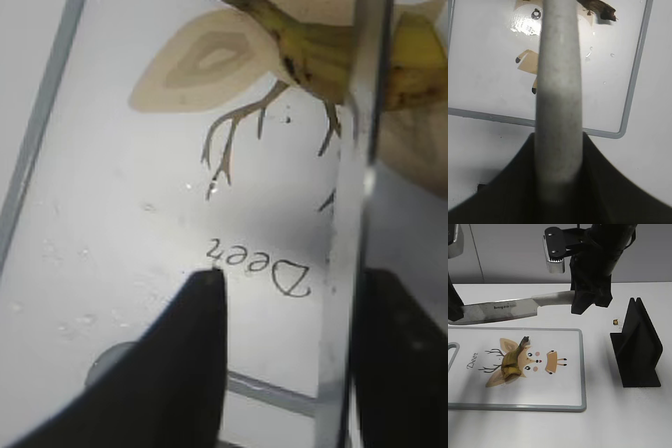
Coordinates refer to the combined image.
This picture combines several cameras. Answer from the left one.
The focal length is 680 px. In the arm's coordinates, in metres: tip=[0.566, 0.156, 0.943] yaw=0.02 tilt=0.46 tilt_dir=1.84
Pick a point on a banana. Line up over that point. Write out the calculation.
Banana: at (301, 42)
Where the gripper would land: (333, 255)
Offset right in the picture ≈ -0.010 m
Offset up in the picture ≈ 0.080 m
Picture right, in the arm's axes = (cos(yaw), sin(yaw)) = (cos(0.02), sin(0.02)) = (1.000, 0.020)
Picture up, in the arm's axes = (-sin(yaw), cos(yaw)) = (-0.020, 1.000)
Move = offset right * picture right + offset up * picture up = -0.010 * (1.000, 0.020) + 0.080 * (-0.020, 1.000) = (-0.012, 0.080) m
Target = tip + move = (0.566, 0.156) + (-0.012, 0.080) = (0.554, 0.236) m
Length of the move = sqrt((-0.012)^2 + 0.080^2) = 0.081 m
Lined up to begin with (within 0.02 m)? 0.081 >= 0.02, so no
